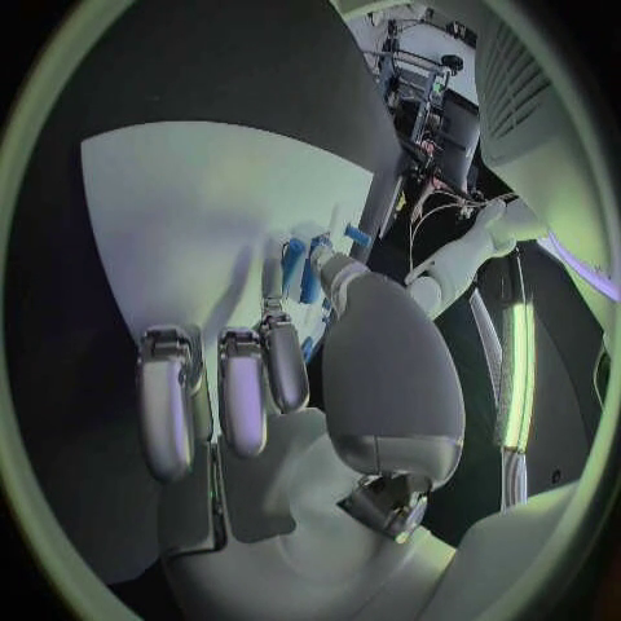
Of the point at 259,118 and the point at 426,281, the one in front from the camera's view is the point at 259,118.
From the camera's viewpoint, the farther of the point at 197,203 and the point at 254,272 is the point at 254,272.
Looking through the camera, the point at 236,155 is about 8.0 centimetres away.
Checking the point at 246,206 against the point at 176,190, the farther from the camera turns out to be the point at 246,206.
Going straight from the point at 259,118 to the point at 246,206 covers 4.7 centimetres.
